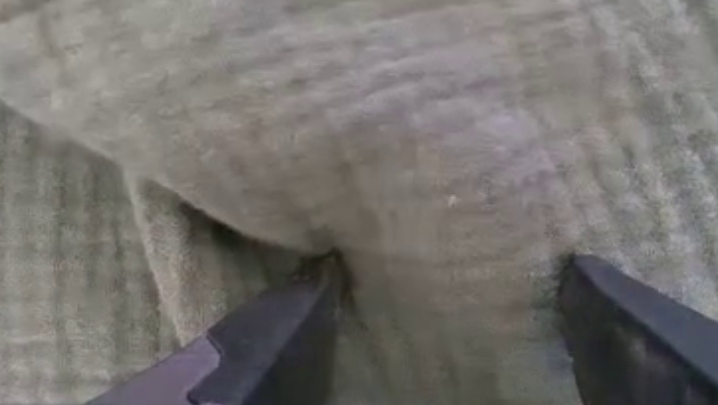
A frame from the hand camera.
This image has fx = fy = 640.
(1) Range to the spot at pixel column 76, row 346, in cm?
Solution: approx. 11 centimeters
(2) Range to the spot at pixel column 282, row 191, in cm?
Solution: approx. 11 centimeters
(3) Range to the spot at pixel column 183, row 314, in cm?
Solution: approx. 11 centimeters
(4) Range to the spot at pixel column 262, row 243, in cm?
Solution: approx. 11 centimeters
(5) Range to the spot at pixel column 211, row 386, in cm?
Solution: approx. 6 centimeters
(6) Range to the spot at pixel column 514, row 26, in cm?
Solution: approx. 11 centimeters
